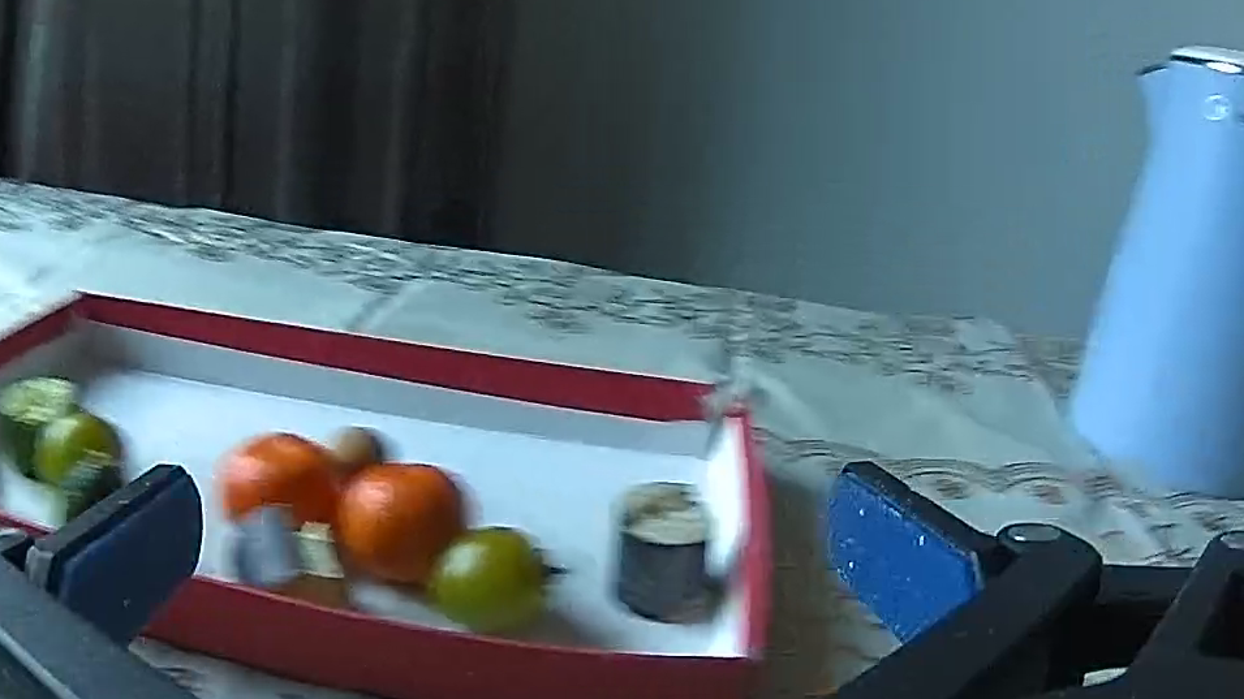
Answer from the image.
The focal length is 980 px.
Would a small pan to the right move the light blue kettle closer to the edge of the picture? Answer in JSON.
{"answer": "no"}
If a divider were set up midway between the light blue kettle and the orange at (397, 510), which compartment would the light blue kettle end up in, from the camera's view: left or right? Answer in JSON.
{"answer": "right"}
Suppose a sound pulse were emitted from the camera. Which would it hit sooner, the light blue kettle or the green tomato at (493, 575)? Answer in JSON.
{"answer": "the green tomato"}
Treating the image as a 2D array with row 0 at the bottom, is the light blue kettle in a lower-numbered row than the orange at (397, 510)? Answer in JSON.
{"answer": "no"}
